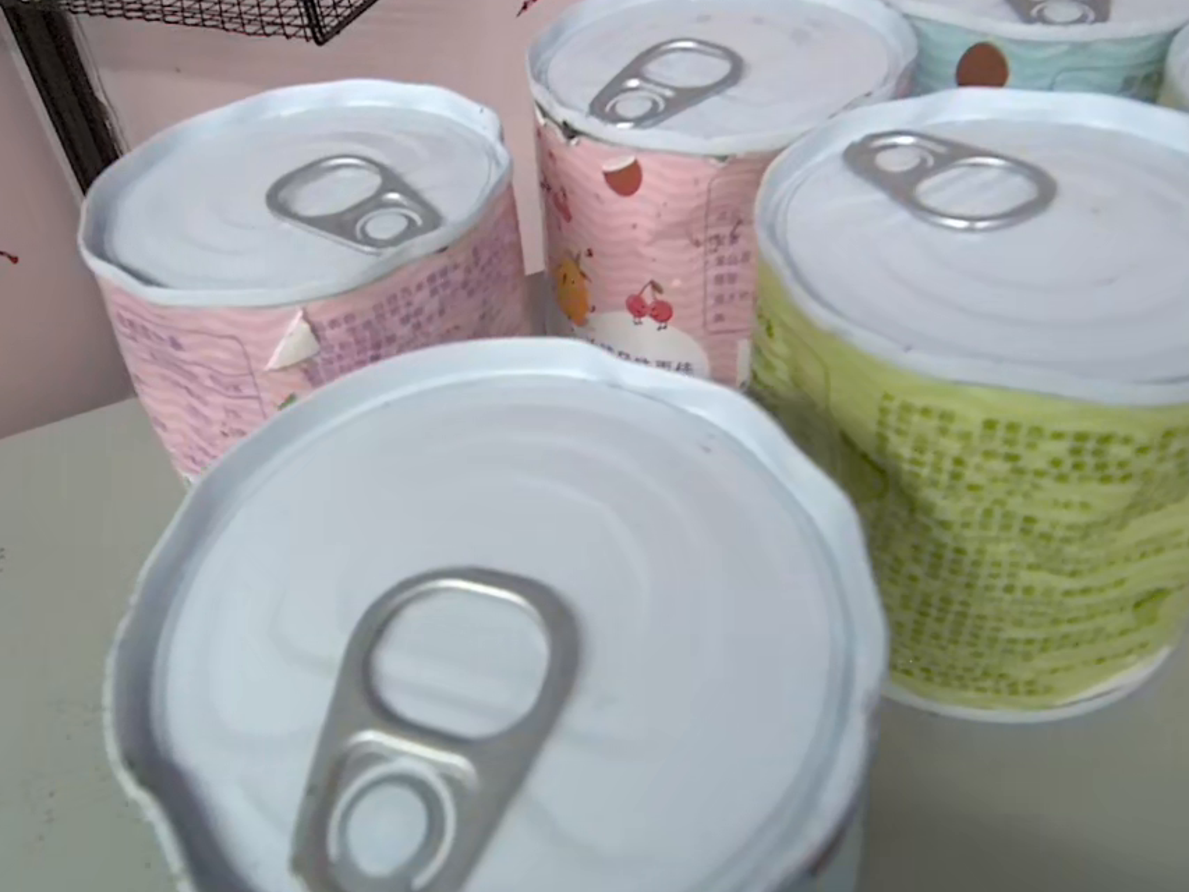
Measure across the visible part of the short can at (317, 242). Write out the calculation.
Real size ~ 7.0 cm
Edge pixels: (114, 331), (511, 159)
Size in the image = sqrt((511 - 114)**2 + (331 - 159)**2) = 433 px
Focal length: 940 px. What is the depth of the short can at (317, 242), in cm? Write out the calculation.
Distance from the camera = focal length * real size / size in the image = 940 * 7.0 / 433 = 15.2 cm
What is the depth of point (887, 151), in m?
0.150
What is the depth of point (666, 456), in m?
0.097
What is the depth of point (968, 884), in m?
0.128
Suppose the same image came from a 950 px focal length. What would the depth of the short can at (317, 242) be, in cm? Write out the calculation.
Distance from the camera = focal length * real size / size in the image = 950 * 7.0 / 433 = 15.4 cm
